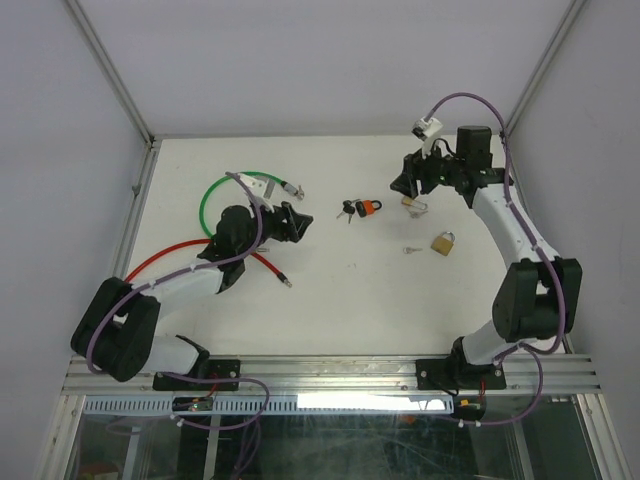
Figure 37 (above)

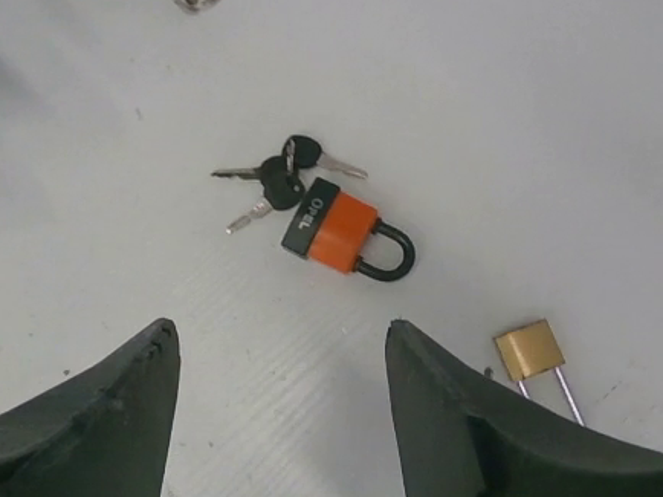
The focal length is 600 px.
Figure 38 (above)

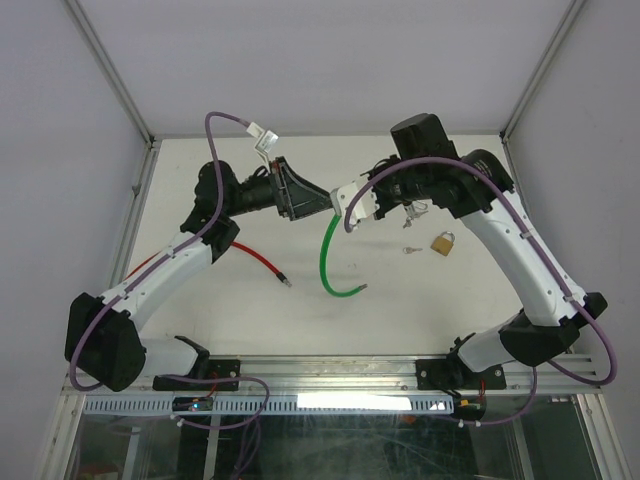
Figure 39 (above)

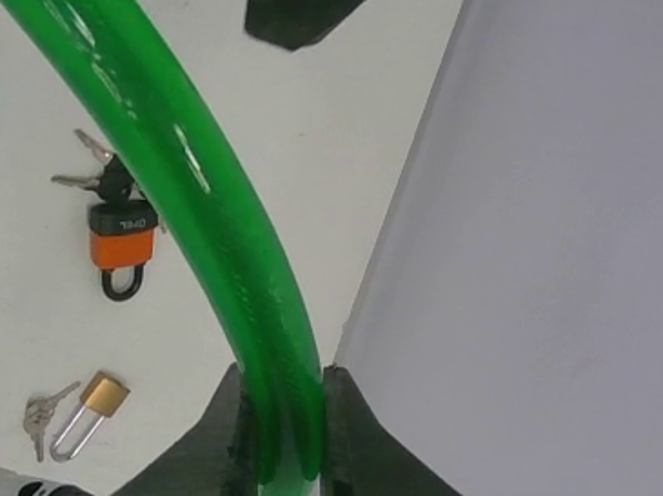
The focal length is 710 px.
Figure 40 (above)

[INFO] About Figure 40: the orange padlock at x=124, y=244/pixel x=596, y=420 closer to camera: The orange padlock at x=124, y=244
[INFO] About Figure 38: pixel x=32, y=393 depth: 35.0 centimetres
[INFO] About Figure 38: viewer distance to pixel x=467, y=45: 38.1 centimetres
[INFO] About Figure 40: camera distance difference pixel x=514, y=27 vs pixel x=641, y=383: 12.3 centimetres
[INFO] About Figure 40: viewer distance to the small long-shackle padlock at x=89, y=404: 50.7 centimetres
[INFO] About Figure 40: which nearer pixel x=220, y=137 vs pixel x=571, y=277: Pixel x=220, y=137
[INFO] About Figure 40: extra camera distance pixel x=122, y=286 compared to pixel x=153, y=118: 42.4 centimetres
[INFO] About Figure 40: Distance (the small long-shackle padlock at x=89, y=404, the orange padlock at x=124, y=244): 12.6 centimetres
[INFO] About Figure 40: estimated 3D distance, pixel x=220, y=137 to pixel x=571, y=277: 57.7 centimetres
